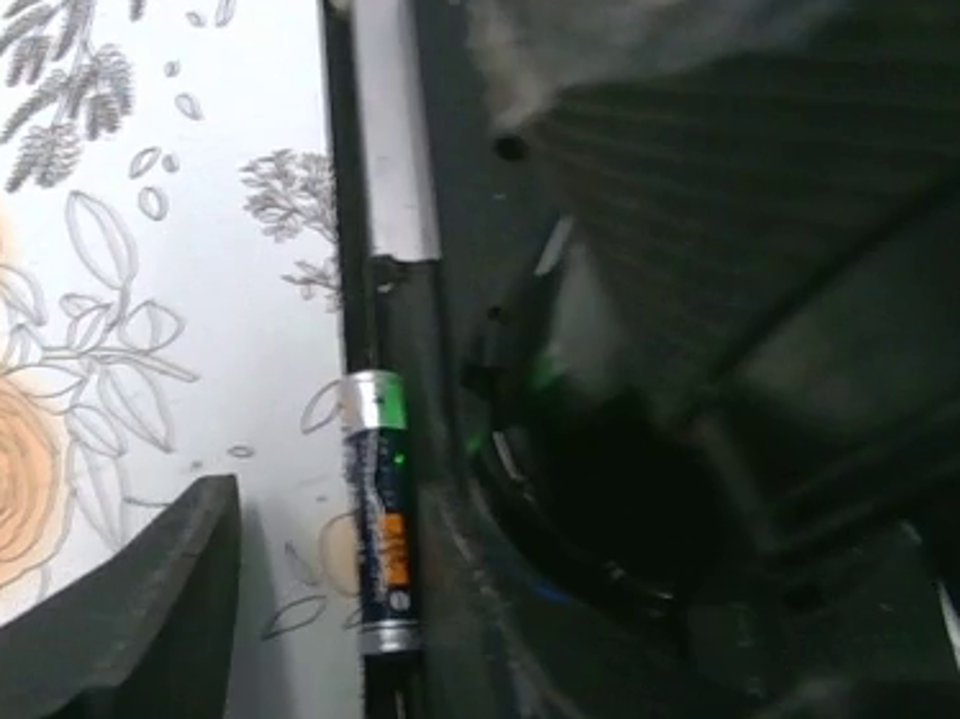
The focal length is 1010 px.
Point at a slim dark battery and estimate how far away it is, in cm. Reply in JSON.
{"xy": [370, 394], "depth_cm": 15.9}
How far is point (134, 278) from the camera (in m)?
0.168
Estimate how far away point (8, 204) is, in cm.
17.2
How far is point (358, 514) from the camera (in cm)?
15.3
